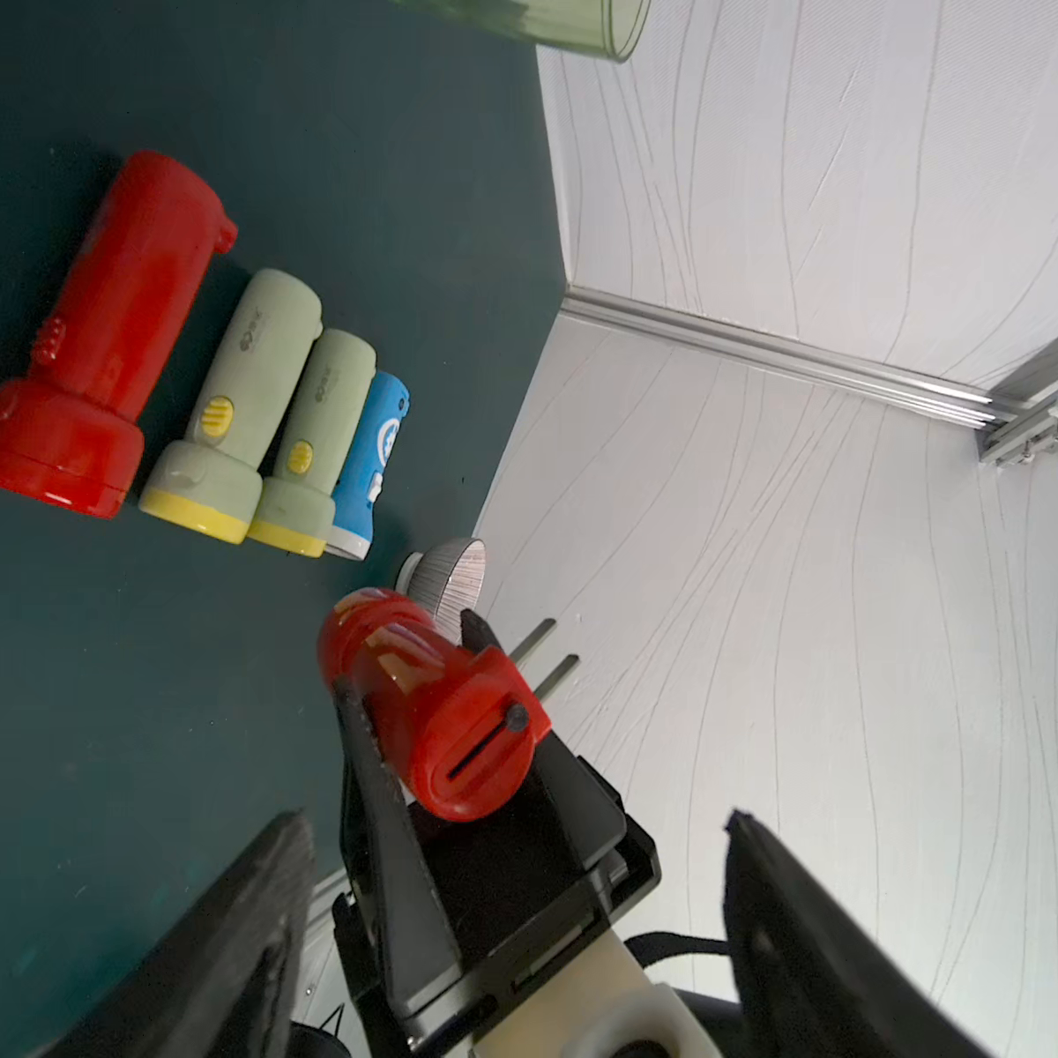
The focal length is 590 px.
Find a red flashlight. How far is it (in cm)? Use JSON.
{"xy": [55, 443], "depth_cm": 18.9}
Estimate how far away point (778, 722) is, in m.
0.682
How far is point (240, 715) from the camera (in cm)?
38.9
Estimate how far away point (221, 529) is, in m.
0.262
